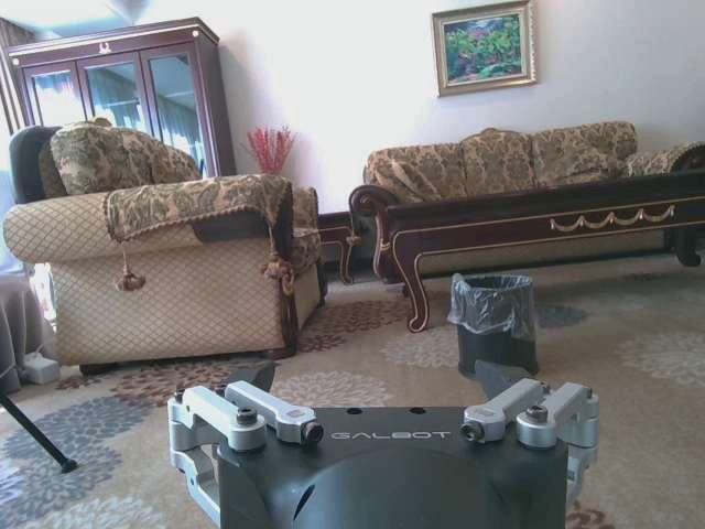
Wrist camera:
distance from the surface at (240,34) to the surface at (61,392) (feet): 10.6
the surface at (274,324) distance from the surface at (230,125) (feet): 9.0
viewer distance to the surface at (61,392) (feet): 4.9
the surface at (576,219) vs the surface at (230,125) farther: surface at (230,125)
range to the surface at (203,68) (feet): 10.8
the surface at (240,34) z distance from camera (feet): 11.9
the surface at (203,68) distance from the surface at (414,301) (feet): 8.8
